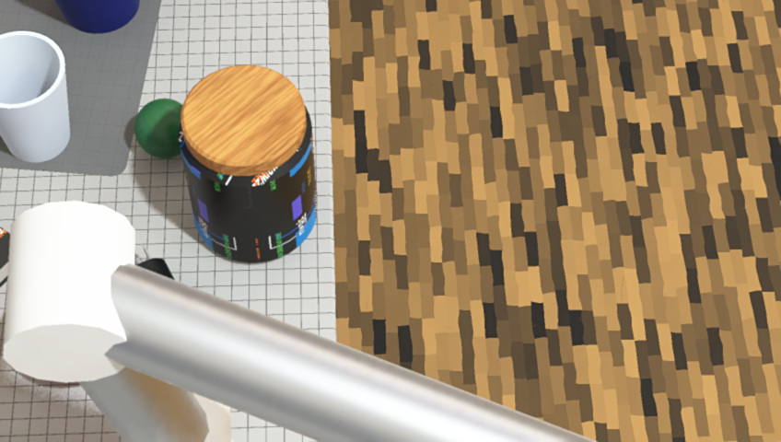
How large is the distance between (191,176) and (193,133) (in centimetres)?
3.7

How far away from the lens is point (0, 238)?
1.086 meters

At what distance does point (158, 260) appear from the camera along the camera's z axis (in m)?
1.062

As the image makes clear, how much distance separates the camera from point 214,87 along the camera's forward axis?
1025 mm

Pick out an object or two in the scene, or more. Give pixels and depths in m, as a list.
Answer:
- jar (249, 163): 0.996 m
- cup (26, 82): 1.136 m

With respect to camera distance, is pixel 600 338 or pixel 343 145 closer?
pixel 600 338

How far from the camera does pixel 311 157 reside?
1.045m

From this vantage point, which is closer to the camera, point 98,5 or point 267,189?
point 267,189

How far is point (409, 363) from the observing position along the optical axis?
1978mm

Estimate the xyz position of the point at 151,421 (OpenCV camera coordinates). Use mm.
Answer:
(-127, 106, 845)

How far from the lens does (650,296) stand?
79.86 inches

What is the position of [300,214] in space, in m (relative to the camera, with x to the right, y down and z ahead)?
(-0.060, -0.005, 1.069)

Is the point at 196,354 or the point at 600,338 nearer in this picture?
the point at 196,354

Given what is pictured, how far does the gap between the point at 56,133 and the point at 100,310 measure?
412mm

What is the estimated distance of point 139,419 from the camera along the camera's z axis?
33.01 inches

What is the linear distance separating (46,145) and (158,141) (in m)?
0.081

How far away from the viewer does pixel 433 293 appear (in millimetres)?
2030

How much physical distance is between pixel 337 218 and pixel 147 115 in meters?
0.983
